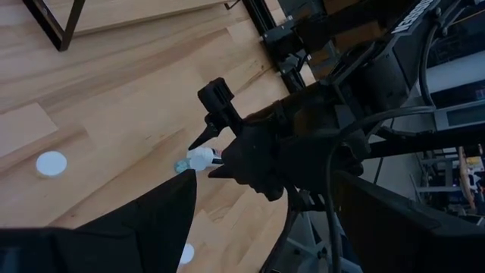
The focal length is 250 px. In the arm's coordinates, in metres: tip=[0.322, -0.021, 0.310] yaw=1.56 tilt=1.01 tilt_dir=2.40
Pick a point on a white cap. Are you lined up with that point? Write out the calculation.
White cap: pixel (51, 164)
Going straight down, the gripper lands at: (75, 209)
Error right in the picture ~ -0.044 m
Error up in the picture ~ 0.043 m
Picture right, in the arm's axes = (cos(yaw), sin(yaw)) = (cos(1.56), sin(1.56)) = (0.011, 1.000)
Picture up, in the arm's axes = (-sin(yaw), cos(yaw)) = (-1.000, 0.011)
Move = error right * picture right + error up * picture up = -0.044 * (0.011, 1.000) + 0.043 * (-1.000, 0.011) = (-0.043, -0.044) m
New position = tip + move = (0.322, -0.021) + (-0.043, -0.044) = (0.279, -0.065) m
Length of the move = sqrt((-0.043)**2 + (-0.044)**2) = 0.062 m
Lined up (within 0.02 m)? 0.062 >= 0.02, so no
